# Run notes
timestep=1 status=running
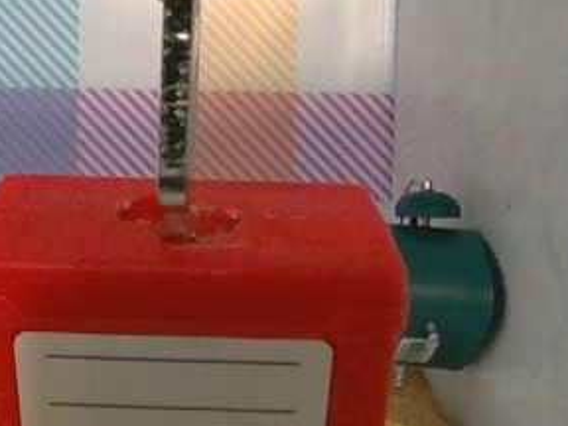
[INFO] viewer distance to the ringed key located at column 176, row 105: 7 cm
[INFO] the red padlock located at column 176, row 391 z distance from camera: 7 cm
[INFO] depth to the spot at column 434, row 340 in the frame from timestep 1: 43 cm
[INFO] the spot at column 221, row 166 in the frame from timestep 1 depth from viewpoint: 63 cm
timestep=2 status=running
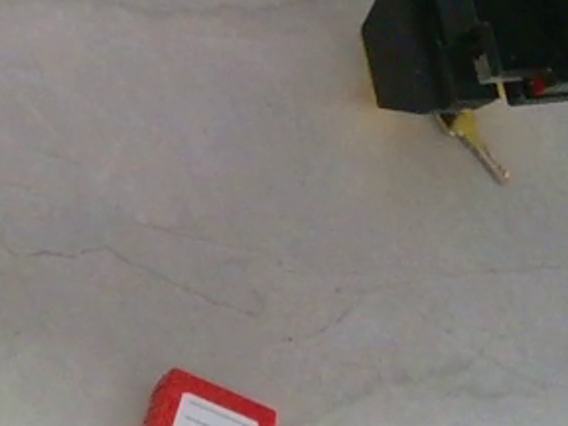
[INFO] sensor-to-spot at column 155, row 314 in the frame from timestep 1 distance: 6 cm
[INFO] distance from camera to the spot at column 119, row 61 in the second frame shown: 32 cm
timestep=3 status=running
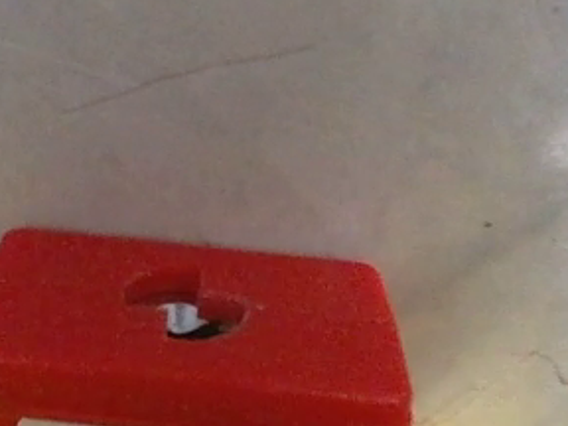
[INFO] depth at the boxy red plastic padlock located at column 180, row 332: 7 cm
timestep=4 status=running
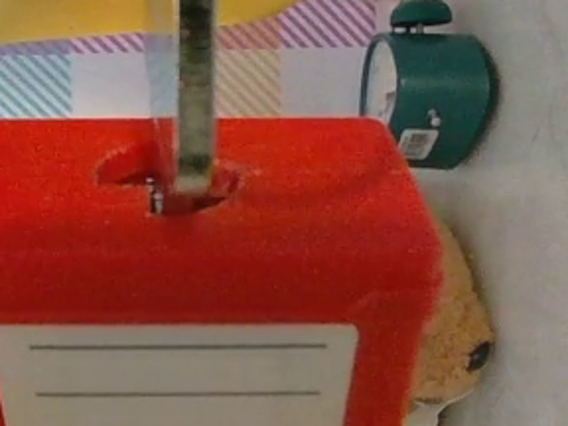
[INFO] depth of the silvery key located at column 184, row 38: 5 cm
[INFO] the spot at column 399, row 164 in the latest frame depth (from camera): 6 cm
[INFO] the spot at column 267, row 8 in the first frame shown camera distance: 62 cm
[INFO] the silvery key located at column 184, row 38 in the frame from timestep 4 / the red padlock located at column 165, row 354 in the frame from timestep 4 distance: 2 cm
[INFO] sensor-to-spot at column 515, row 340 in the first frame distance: 42 cm
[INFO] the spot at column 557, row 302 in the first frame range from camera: 38 cm
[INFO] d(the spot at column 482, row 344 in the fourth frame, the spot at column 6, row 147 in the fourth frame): 43 cm
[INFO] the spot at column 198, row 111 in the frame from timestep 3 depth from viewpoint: 7 cm
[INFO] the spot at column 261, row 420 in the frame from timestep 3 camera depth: 6 cm
